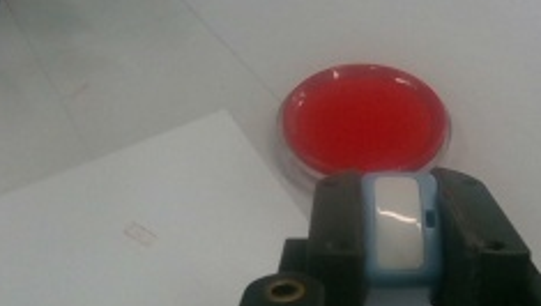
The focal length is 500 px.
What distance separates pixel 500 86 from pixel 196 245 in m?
0.175

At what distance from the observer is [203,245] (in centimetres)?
20.6

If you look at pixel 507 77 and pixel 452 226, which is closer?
pixel 452 226

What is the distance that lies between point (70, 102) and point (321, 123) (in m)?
0.134

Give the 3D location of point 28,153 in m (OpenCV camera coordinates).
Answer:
(-0.111, 0.001, 0.254)

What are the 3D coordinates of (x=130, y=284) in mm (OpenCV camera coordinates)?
(-53, 50, 198)

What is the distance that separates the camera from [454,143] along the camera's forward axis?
229mm

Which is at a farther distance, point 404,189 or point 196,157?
point 196,157

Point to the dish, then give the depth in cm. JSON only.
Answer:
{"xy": [364, 120], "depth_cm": 22.7}

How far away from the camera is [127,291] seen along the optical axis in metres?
0.196

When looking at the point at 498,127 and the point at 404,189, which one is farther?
the point at 498,127

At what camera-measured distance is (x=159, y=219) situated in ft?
0.715

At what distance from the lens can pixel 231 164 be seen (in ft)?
0.771

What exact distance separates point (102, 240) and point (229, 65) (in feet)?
0.396

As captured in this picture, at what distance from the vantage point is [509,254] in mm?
68

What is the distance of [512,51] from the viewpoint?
27.3cm

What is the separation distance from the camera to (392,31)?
29.6 cm

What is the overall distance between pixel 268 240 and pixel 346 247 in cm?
13.1
